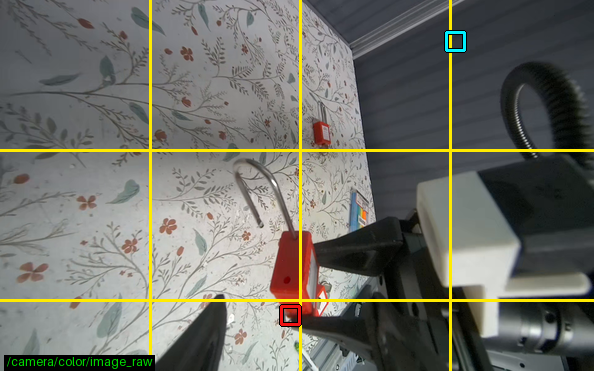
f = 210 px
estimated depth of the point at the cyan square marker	60.7 cm
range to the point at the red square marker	13.7 cm
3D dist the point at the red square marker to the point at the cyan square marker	81.6 cm
